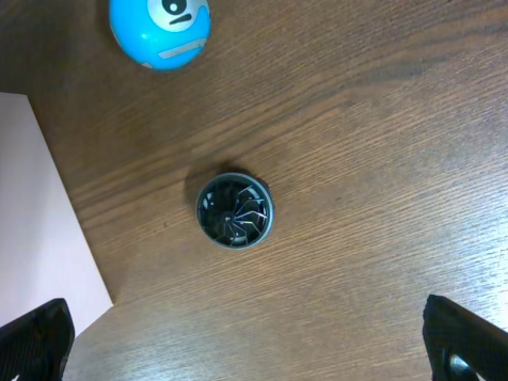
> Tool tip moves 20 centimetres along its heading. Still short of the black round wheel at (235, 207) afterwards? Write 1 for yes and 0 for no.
0
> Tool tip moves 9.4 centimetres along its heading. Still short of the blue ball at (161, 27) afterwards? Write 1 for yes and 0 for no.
1
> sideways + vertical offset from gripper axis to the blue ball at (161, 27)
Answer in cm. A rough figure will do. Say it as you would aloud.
four centimetres left / seven centimetres up
